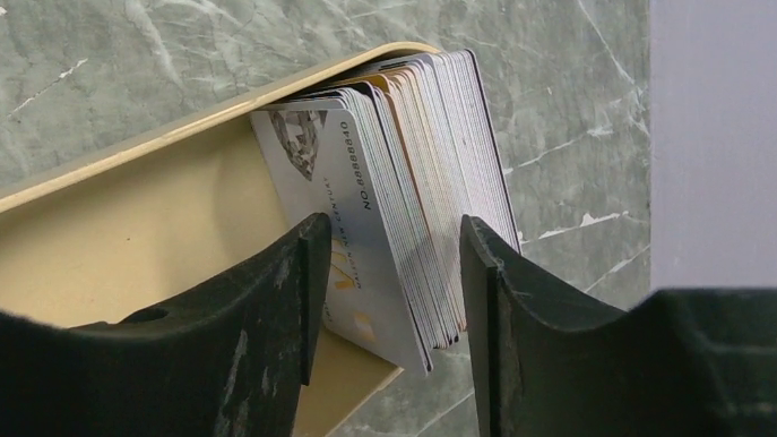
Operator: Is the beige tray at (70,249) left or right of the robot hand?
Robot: left
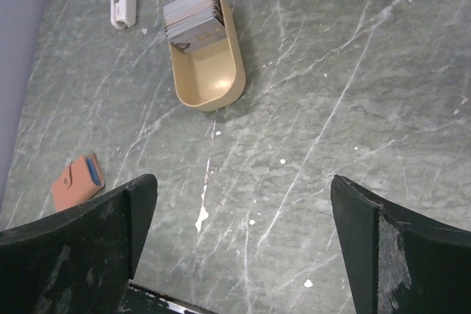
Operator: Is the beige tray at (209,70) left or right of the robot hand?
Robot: left
